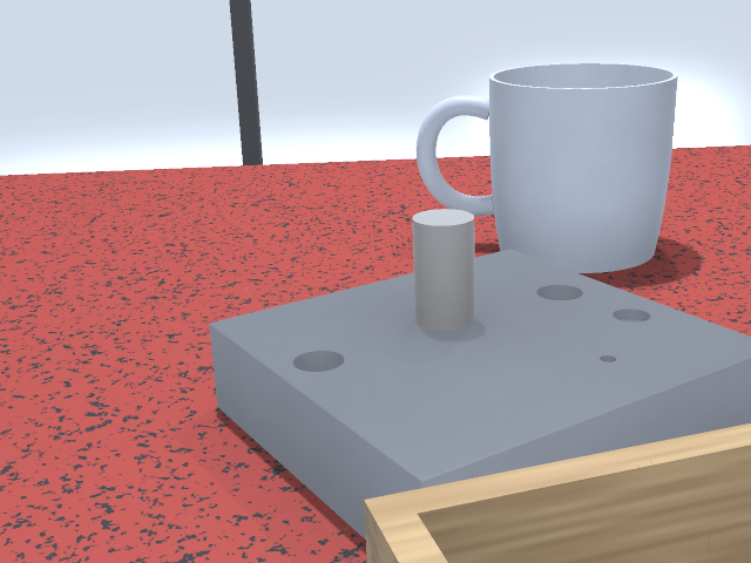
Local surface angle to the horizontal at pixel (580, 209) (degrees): 85 deg
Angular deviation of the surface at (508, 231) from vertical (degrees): 7 deg
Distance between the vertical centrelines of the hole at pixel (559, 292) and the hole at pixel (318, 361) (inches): 3.8 inches
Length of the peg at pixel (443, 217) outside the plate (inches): 1.4 inches
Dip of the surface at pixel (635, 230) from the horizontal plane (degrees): 83 deg
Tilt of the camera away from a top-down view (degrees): 71 deg
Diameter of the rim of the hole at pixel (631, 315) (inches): 0.5 inches
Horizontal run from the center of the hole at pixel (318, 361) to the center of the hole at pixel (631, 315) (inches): 4.1 inches
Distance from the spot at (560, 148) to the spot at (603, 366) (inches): 6.8 inches
